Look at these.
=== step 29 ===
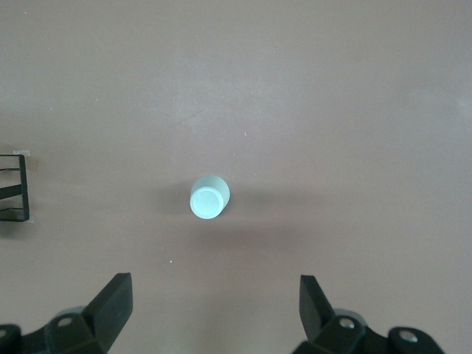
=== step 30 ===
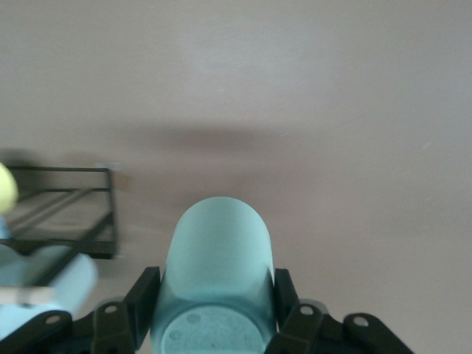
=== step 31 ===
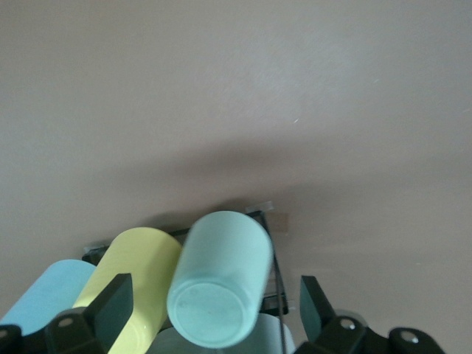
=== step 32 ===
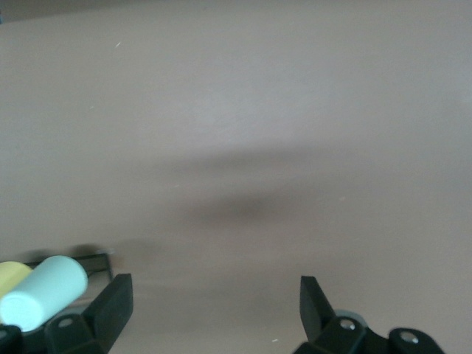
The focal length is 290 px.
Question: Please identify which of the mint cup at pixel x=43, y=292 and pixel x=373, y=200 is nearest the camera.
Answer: The mint cup at pixel x=43, y=292

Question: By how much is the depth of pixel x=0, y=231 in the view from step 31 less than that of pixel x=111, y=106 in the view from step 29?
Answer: 0.182 m

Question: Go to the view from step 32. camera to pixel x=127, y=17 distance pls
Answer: 0.450 m

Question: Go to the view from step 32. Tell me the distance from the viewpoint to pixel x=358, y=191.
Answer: 0.492 m

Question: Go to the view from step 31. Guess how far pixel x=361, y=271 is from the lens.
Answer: 0.338 m

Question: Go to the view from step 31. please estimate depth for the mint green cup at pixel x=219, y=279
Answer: 0.179 m

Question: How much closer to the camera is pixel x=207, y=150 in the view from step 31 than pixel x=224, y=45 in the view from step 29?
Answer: 0.208 m

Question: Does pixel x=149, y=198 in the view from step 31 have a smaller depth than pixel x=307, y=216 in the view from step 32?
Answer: Yes

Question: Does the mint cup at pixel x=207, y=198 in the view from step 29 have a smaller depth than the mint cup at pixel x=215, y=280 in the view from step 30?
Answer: No

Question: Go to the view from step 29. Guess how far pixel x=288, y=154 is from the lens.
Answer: 0.557 m

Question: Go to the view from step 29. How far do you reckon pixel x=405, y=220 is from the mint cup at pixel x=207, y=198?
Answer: 0.411 m

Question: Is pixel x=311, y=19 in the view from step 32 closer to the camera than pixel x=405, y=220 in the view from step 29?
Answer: Yes

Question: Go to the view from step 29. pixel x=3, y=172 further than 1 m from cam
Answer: No

